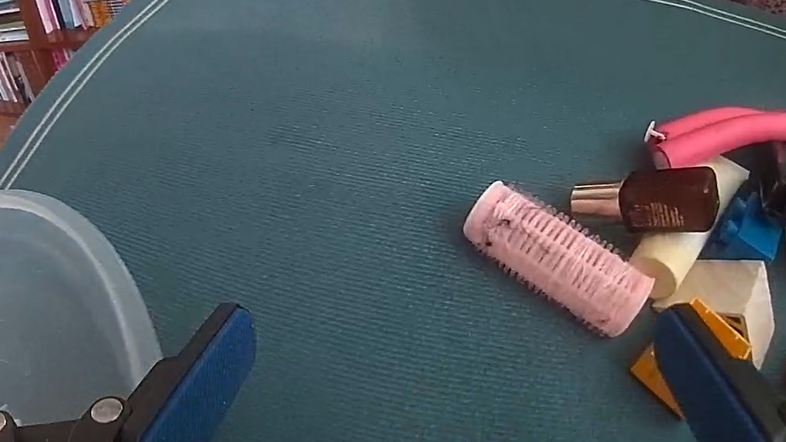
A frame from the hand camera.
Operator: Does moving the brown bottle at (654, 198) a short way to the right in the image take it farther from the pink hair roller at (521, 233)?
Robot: yes
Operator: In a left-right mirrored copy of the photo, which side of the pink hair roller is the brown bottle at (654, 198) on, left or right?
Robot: left
